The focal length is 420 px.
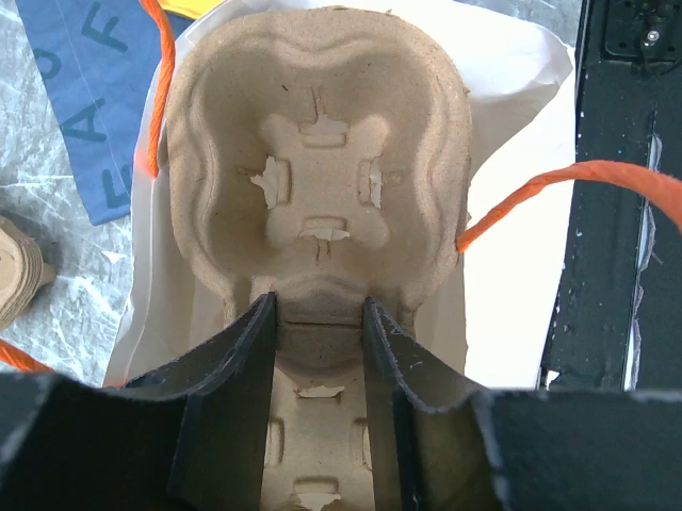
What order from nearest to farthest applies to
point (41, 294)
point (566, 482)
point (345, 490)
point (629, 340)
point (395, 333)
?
point (566, 482), point (395, 333), point (345, 490), point (629, 340), point (41, 294)

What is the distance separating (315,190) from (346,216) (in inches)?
0.70

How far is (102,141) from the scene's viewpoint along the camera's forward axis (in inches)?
17.19

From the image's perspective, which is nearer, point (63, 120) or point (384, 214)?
point (384, 214)

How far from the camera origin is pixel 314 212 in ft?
0.598

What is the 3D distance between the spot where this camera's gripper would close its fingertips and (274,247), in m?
0.042

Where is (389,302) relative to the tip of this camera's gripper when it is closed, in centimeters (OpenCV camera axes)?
(2.4, -0.2, 0.1)

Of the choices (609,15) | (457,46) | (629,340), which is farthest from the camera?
(609,15)

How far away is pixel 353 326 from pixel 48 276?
40.2cm

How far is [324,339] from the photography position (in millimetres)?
148

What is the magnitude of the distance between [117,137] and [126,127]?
0.014 m

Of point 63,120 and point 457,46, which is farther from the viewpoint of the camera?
point 63,120

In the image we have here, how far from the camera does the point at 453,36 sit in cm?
14.3

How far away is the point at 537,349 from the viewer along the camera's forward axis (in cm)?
36.3

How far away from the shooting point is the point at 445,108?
14.0cm

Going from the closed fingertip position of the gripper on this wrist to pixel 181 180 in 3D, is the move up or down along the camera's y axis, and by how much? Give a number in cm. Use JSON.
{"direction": "up", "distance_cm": 4.4}

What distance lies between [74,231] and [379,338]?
44.4 cm

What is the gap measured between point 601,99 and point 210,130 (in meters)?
0.383

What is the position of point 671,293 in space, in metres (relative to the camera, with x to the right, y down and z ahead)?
(0.282, 0.030, 0.350)

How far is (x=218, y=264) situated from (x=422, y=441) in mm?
112

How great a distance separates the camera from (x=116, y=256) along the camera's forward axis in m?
0.427

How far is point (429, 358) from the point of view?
0.091 meters

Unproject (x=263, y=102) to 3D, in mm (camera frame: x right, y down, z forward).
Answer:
(-29, -60, 161)

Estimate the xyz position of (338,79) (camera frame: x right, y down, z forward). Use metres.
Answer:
(0.000, -0.065, 0.150)

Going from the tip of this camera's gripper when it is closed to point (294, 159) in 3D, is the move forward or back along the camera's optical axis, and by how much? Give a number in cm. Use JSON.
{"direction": "forward", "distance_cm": 2.9}

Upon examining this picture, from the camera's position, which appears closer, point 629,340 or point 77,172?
point 629,340

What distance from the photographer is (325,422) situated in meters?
0.166
